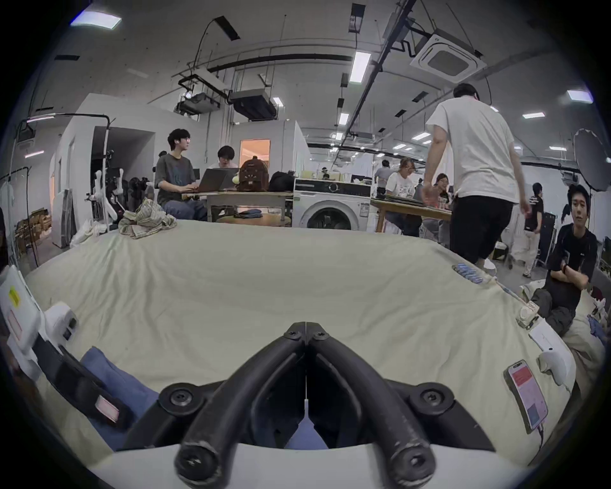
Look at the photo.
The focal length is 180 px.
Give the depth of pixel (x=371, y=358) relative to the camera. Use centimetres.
Roughly 22.5 cm.
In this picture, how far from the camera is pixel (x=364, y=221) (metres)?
It's roughly 1.335 m from the lens.
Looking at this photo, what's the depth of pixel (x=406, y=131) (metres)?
Approximately 6.127 m.
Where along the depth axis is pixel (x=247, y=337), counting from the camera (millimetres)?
About 252 mm from the camera.
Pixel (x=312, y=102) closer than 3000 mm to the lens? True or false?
False.
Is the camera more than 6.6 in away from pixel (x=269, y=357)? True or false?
False.
